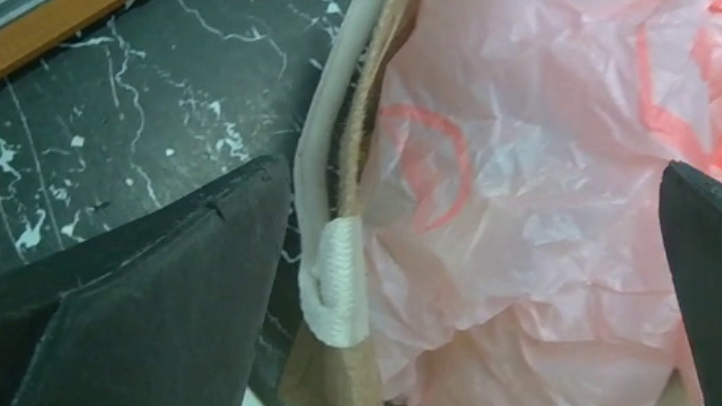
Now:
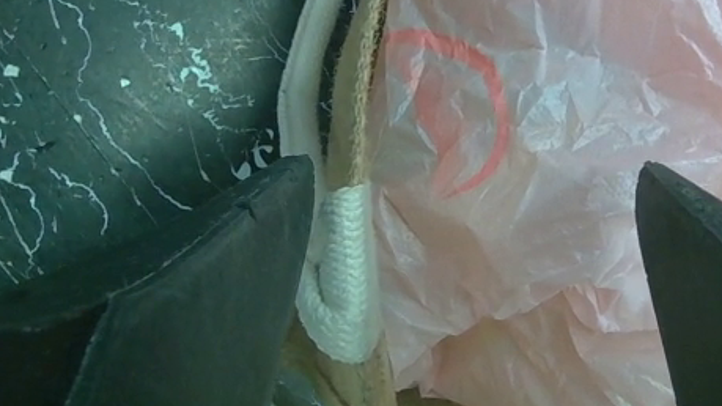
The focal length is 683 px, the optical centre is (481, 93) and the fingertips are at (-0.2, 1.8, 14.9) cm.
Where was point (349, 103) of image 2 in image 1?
[346, 157]
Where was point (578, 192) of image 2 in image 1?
[517, 226]
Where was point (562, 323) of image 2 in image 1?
[514, 337]
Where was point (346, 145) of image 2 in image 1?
[342, 189]
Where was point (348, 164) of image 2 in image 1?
[342, 201]
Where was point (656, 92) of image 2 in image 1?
[581, 150]
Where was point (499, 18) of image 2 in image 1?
[464, 96]
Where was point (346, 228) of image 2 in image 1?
[339, 247]
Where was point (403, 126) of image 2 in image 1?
[391, 179]
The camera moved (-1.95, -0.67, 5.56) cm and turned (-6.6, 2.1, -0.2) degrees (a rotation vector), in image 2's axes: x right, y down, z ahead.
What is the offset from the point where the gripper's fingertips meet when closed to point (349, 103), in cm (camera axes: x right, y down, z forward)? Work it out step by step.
Same point in image 1: (346, 157)
Lens distortion: small
With the camera's turn undone = (346, 157) rotated by (6.6, -2.1, 0.2) degrees = (320, 78)
Disparity in x = 320 - 349 = -29 px
Pixels from centre = 320 - 481 = -161 px
Depth = (focal length * move right - pixels from centre * move ahead) / disparity = (683 * (-1.95) - (-161) * 5.56) / (-29) = (-1331.85 - (-895.16)) / (-29) = -436.69 / (-29) = 15.1 cm
Right of the camera = (x - centre x) * depth / focal length = (349 - 481) * 15.1 / 683 = -2.9 cm
Down from the camera = (y - centre y) * depth / focal length = (103 - 93) * 15.1 / 683 = 0.2 cm
From the fingertips = (right, down, depth) - fingertips = (-2.9, 0.2, 15.1) - (-0.2, 1.8, 14.9) = (-2.7, -1.6, 0.2) cm
Between the fingers? maybe
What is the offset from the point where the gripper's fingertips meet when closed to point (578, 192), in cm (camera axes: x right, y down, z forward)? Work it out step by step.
Same point in image 1: (517, 226)
Lens distortion: small
With the camera's turn undone = (517, 226) rotated by (6.6, -2.1, 0.2) degrees = (491, 146)
Disparity in x = 491 - 578 = -87 px
Pixels from centre = 491 - 481 = 10 px
Depth = (focal length * move right - pixels from centre * move ahead) / disparity = (683 * (-1.95) - 10 * 5.56) / (-87) = (-1331.85 - 55.6) / (-87) = -1387.45 / (-87) = 15.9 cm
Right of the camera = (x - centre x) * depth / focal length = (578 - 481) * 15.9 / 683 = 2.3 cm
Down from the camera = (y - centre y) * depth / focal length = (192 - 93) * 15.9 / 683 = 2.3 cm
From the fingertips = (right, down, depth) - fingertips = (2.3, 2.3, 15.9) - (-0.2, 1.8, 14.9) = (2.5, 0.5, 1.0) cm
Between the fingers? maybe
